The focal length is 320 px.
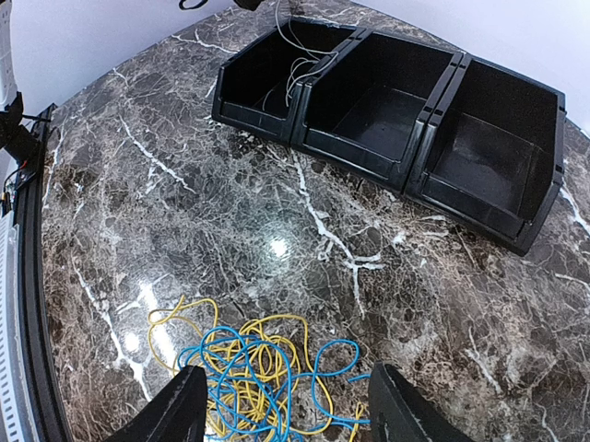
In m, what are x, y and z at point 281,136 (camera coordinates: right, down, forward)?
(-0.005, -0.086, 0.312)

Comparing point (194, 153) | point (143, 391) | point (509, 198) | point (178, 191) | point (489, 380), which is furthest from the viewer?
point (194, 153)

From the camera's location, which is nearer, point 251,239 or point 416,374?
point 416,374

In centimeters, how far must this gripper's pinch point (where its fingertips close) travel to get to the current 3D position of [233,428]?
16.3

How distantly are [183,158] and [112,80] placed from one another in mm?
400

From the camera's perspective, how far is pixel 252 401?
216 millimetres

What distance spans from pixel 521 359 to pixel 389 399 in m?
0.203

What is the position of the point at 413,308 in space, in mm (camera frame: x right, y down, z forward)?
(102, 70, 233)

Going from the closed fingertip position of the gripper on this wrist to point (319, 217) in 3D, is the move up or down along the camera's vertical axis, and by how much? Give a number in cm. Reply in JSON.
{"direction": "up", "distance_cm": 5.6}

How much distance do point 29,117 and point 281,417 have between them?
2.786ft

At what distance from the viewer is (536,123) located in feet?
0.865

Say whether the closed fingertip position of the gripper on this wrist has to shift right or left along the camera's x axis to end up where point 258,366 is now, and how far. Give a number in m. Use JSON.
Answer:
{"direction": "left", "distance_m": 0.022}

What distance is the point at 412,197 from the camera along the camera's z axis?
0.253 metres

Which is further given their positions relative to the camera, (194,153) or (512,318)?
(194,153)

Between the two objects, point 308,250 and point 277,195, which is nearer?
point 308,250

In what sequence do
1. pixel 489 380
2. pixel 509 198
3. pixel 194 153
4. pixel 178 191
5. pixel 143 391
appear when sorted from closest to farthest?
pixel 489 380, pixel 143 391, pixel 509 198, pixel 178 191, pixel 194 153

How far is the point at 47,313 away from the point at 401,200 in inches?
16.51

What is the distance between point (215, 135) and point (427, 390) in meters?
0.361

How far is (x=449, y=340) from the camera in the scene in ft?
0.699

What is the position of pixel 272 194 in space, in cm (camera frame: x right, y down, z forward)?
(-1.4, -2.7, 31.9)

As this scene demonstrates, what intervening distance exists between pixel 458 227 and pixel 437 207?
0.038 meters

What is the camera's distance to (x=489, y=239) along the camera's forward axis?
0.225 meters

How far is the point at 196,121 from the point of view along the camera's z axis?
1.353 ft

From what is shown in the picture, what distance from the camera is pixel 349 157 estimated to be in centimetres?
28.0

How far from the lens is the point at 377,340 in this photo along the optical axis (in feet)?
0.743

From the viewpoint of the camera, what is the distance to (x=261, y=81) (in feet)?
1.276

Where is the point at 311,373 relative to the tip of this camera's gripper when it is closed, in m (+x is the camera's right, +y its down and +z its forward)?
(0.018, 0.061, 0.122)
